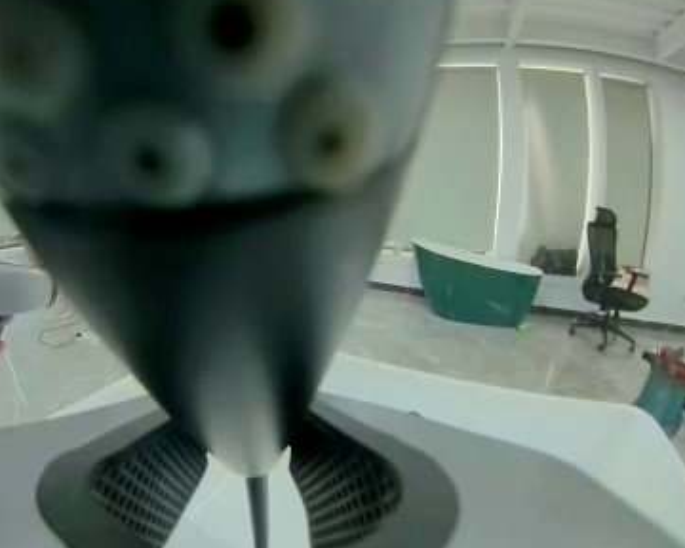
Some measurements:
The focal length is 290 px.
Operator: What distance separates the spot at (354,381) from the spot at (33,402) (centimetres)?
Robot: 179.1 cm or so.
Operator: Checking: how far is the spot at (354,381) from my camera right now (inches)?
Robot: 40.3 in or so.
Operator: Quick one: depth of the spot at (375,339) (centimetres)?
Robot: Looks like 259.8 cm.
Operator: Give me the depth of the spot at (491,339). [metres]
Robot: It's roughly 2.734 m from the lens.
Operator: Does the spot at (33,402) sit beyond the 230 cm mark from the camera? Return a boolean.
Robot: False
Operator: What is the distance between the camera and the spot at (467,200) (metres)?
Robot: Around 3.526 m.
